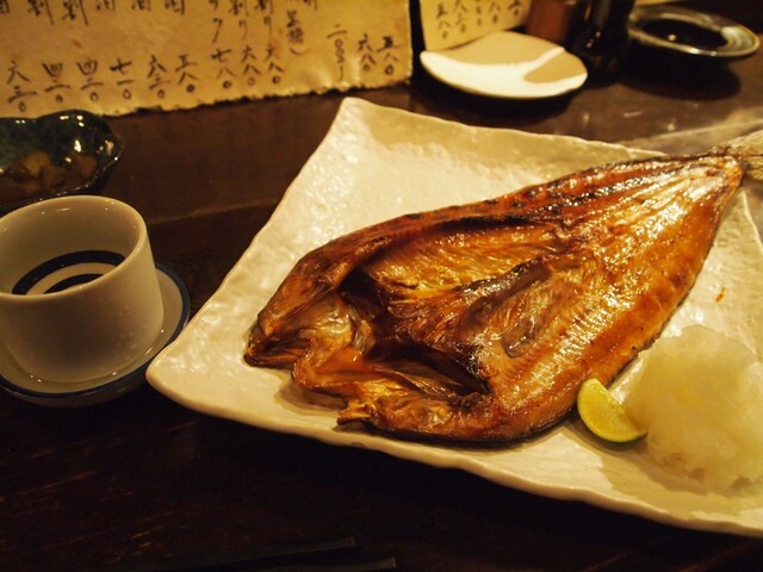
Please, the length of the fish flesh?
26.0 cm
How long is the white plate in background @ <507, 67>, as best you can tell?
13.5 cm
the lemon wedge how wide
1.9 cm
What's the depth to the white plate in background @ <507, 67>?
69.4 cm
